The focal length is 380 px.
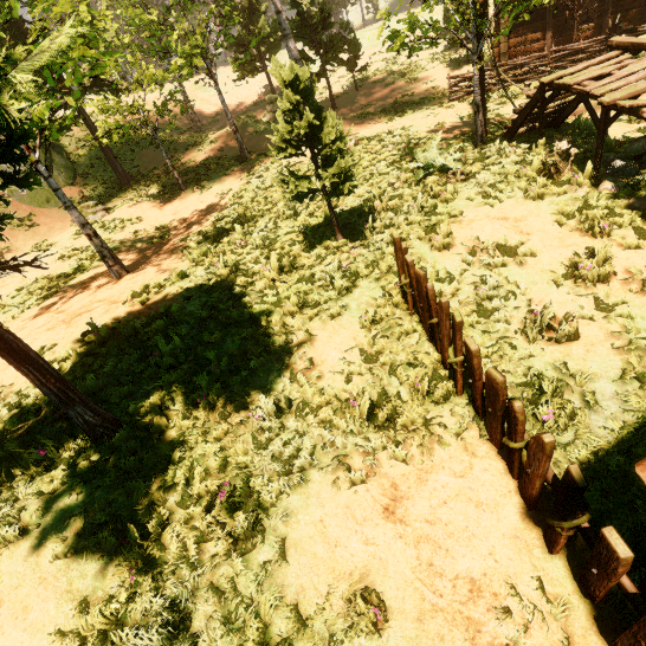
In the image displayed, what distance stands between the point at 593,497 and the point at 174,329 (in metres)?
6.54

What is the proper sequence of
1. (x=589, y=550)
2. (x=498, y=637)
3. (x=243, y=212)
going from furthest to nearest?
(x=243, y=212), (x=589, y=550), (x=498, y=637)

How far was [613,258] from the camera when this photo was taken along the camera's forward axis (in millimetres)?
5756

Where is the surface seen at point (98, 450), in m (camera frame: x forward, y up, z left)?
(5.34, -1.75, 3.07)

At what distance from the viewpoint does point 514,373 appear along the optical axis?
5089 mm

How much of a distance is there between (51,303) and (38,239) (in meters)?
11.1

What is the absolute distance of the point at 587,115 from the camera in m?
11.0

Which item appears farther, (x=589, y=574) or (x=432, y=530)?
(x=432, y=530)

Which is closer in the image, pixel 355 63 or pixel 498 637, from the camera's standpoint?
pixel 498 637

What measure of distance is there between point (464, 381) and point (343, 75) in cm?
3051

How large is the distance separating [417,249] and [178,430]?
17.5 ft

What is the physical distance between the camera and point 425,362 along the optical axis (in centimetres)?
566

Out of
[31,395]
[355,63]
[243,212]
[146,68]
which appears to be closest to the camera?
[31,395]

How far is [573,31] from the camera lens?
14.1 m

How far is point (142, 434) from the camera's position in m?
5.32

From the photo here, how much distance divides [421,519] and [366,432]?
4.18ft

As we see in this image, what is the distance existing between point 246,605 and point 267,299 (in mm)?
4664

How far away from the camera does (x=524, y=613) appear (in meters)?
3.31

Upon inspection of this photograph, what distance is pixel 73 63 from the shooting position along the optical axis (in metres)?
7.10

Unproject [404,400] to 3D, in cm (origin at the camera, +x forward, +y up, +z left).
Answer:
(531, -110, -116)

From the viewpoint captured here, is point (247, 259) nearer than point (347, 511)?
No

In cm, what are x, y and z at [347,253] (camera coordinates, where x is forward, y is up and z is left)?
(810, 148, -54)

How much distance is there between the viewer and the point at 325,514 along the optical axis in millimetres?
4330
